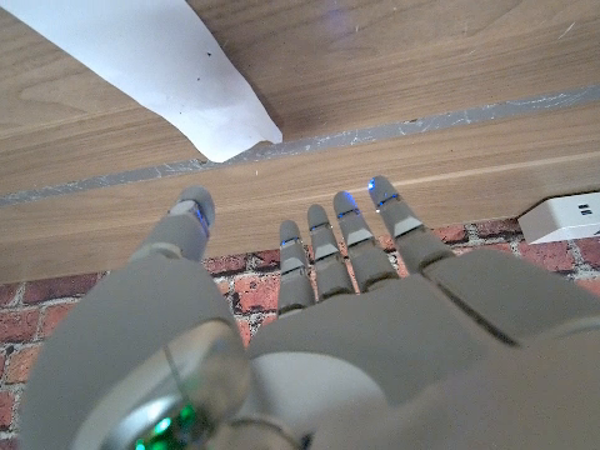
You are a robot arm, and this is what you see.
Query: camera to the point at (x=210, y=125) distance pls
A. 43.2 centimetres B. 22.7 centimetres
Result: B.
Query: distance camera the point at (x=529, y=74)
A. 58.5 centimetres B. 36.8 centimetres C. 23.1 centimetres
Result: C.
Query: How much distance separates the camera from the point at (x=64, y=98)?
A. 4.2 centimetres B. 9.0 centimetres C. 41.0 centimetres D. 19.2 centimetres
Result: D.
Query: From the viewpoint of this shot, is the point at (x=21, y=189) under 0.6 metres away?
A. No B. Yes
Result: B.
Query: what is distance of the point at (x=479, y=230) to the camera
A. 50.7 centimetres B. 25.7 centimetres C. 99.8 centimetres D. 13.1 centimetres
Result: A.
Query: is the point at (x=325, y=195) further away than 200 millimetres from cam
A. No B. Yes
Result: B.
